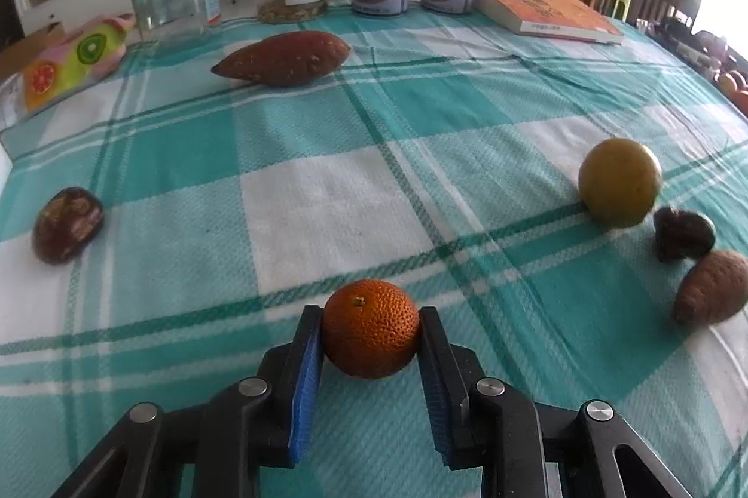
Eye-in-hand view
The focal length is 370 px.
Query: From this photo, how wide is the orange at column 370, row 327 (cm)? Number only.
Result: 2.8
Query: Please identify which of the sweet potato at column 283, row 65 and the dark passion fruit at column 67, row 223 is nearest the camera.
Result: dark passion fruit
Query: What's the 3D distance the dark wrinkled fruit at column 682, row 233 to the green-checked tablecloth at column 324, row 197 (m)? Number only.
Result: 0.194
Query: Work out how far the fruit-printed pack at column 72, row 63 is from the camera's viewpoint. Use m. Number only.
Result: 0.243
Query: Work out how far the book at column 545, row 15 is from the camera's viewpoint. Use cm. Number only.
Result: 35.3
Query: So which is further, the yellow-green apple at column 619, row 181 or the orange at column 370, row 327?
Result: yellow-green apple
